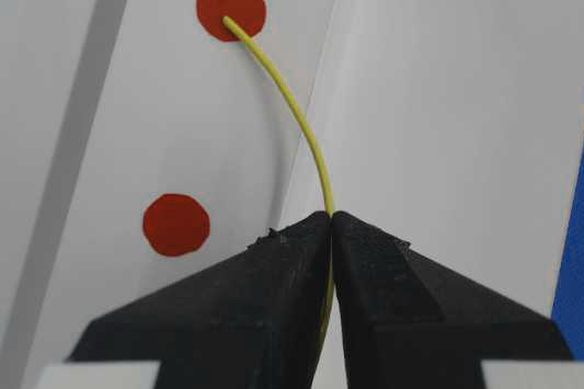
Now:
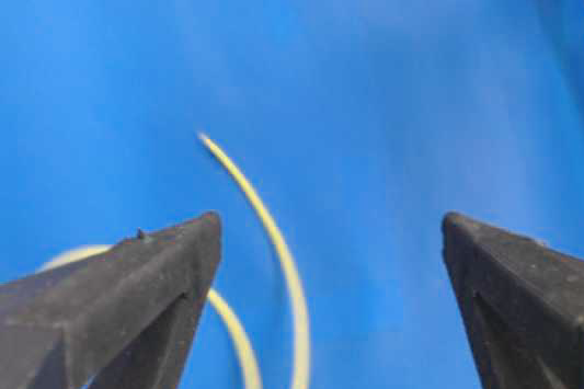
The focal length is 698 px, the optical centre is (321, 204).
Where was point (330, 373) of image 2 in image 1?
out of view
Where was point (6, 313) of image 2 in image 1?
on the gripper
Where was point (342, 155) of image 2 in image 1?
out of view
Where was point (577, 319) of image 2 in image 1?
on the gripper
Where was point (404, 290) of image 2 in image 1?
out of view
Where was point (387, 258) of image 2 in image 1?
out of view
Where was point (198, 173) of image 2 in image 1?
out of view
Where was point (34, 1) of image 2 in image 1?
out of view
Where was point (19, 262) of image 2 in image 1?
out of view
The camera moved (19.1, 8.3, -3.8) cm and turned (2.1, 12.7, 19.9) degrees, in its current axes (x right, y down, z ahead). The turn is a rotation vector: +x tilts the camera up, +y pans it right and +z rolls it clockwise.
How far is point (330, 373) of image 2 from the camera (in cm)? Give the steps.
In image 1: out of view, so can't triangulate
Estimated depth: about 28.4 cm
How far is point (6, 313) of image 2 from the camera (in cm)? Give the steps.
In image 1: it moves with the camera, so can't triangulate
Estimated depth: about 8.2 cm
